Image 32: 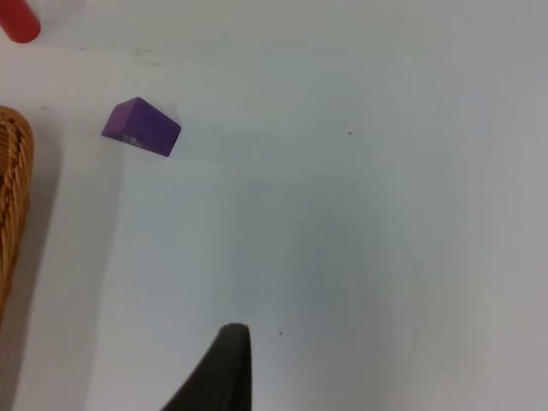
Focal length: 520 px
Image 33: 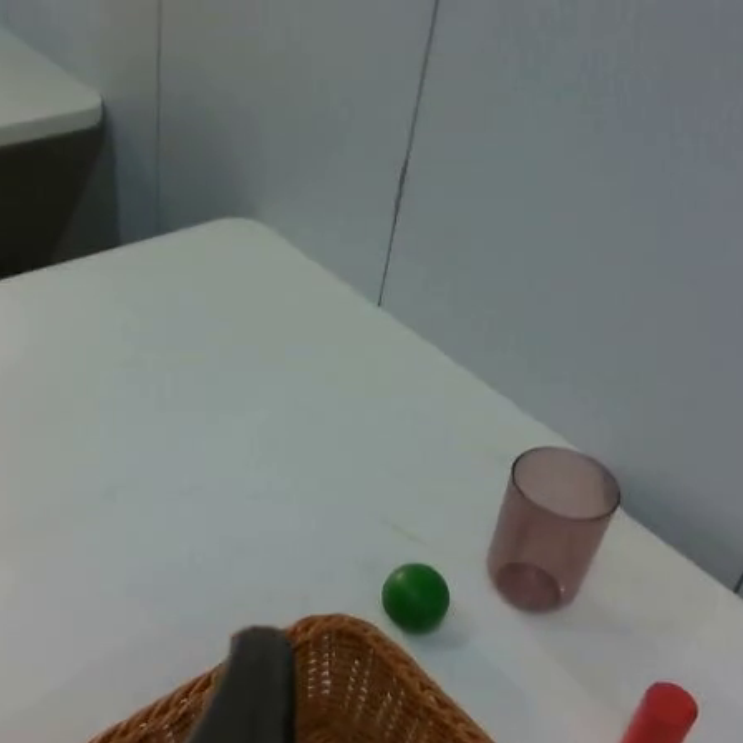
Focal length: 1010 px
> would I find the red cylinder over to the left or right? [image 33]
right
